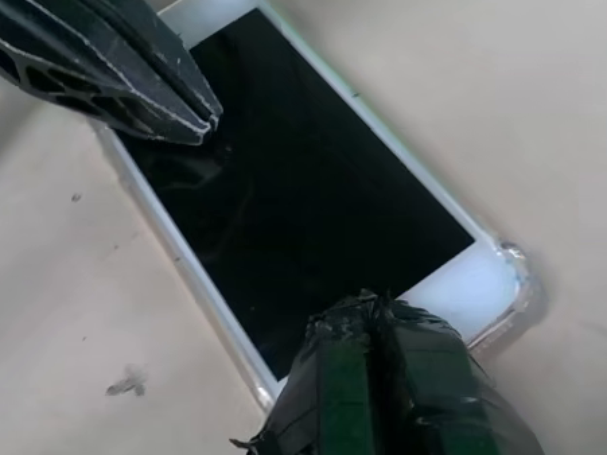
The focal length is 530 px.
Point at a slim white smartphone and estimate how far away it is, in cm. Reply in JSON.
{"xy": [303, 206], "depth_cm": 10.4}
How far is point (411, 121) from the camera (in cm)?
10.8
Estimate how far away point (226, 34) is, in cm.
12.2
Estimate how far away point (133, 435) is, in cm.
9.5
